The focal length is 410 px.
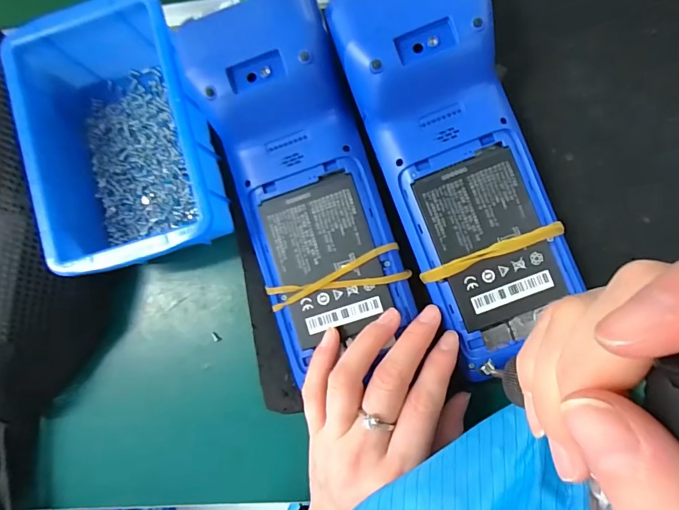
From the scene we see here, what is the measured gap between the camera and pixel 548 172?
0.241 m

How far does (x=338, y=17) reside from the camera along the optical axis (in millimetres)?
219

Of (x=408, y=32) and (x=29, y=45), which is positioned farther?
(x=29, y=45)

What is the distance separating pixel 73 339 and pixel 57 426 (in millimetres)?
68

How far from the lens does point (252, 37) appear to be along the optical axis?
8.80 inches

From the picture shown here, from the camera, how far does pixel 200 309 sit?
283mm

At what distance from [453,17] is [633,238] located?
0.158 m

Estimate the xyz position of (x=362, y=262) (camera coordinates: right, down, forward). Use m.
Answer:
(0.014, 0.004, 0.237)

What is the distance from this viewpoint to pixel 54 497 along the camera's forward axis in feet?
0.933

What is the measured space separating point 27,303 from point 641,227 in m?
0.356

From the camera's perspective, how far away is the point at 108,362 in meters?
0.295

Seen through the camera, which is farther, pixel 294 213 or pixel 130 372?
pixel 130 372

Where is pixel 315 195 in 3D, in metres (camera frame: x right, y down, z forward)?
(-0.013, -0.034, 0.244)

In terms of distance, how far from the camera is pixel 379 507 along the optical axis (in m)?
0.176

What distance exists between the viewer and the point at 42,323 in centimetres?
26.1

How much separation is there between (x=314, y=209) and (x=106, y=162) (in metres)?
0.151

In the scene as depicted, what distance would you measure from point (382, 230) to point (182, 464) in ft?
0.656

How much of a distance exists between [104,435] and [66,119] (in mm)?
210

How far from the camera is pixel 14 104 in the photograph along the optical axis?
255mm

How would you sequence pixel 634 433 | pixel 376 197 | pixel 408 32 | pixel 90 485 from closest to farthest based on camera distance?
pixel 634 433 < pixel 408 32 < pixel 376 197 < pixel 90 485

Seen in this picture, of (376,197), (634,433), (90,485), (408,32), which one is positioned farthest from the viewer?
(90,485)

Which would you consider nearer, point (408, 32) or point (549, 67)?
point (408, 32)

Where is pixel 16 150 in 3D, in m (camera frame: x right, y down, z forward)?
(-0.184, -0.060, 0.252)
